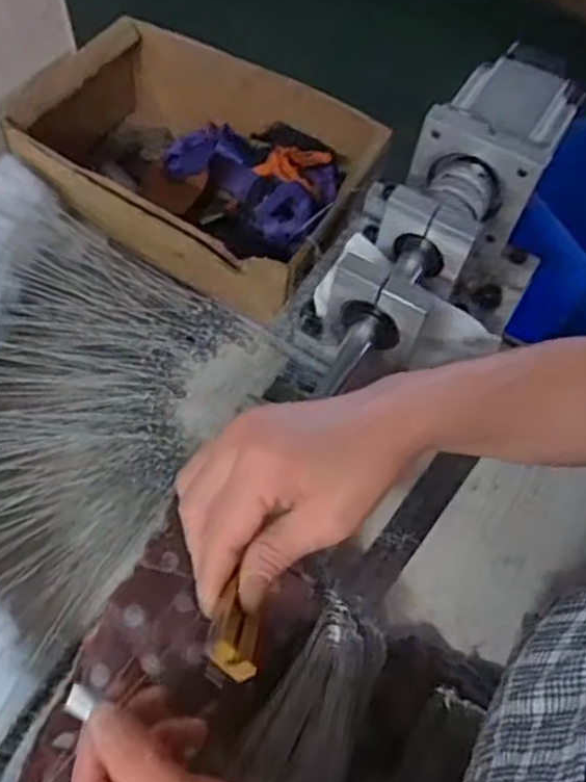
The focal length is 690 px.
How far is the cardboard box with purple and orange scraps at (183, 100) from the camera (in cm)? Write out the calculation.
Edge pixels: (43, 70), (335, 239)
Real size ≈ 30.4 cm
Size in pixels = √((335 - 43)² + (239 - 70)²) = 337 px
Depth = focal length · real size / size in pixels = 690 · 30.4 / 337 = 62.2 cm
